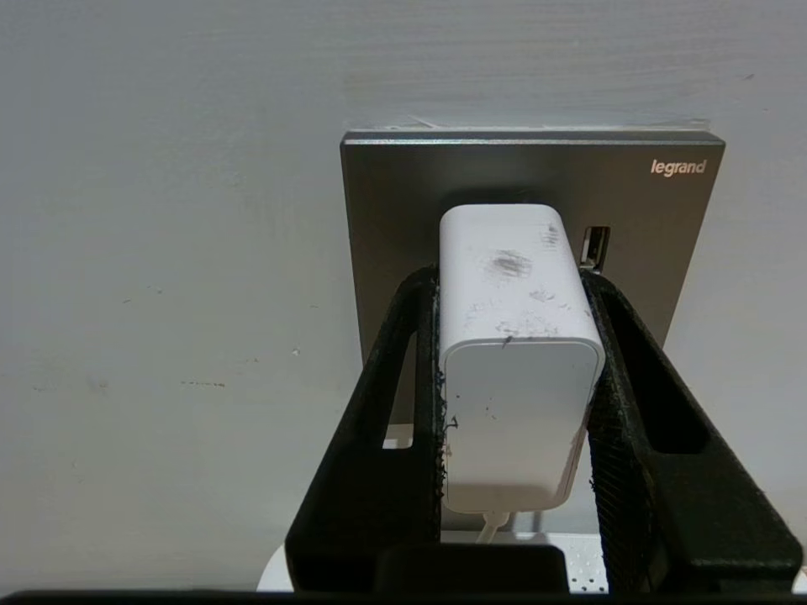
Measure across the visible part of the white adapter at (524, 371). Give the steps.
Actual size ≈ 2.9 cm
Edges: (442, 371), (601, 371)
Size in the image = 601 − 442 = 159 px
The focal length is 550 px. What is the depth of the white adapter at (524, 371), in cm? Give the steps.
Depth = focal length × actual size ÷ size in the image = 550 × 2.9 ÷ 159 = 10.0 cm
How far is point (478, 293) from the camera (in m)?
0.102
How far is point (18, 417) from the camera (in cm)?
16.2
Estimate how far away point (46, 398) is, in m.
0.159
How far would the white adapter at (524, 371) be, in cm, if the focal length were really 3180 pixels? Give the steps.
Depth = focal length × actual size ÷ size in the image = 3180 × 2.9 ÷ 159 = 58.0 cm
